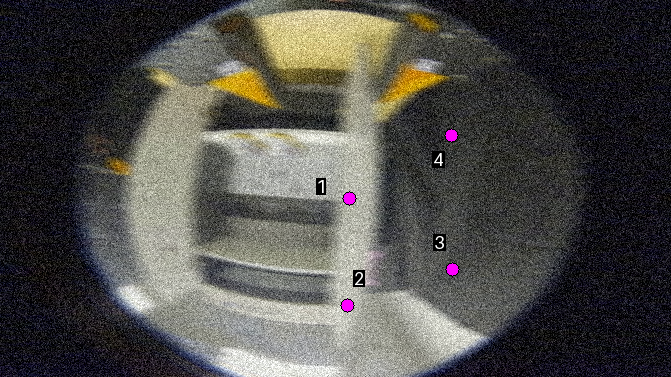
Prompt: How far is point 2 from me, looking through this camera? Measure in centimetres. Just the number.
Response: 23.4

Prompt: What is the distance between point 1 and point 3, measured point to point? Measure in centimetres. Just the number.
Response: 103.3

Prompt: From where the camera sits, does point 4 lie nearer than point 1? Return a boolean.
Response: False

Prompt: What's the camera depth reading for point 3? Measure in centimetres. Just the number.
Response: 75.0

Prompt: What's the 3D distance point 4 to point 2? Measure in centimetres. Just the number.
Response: 114.1

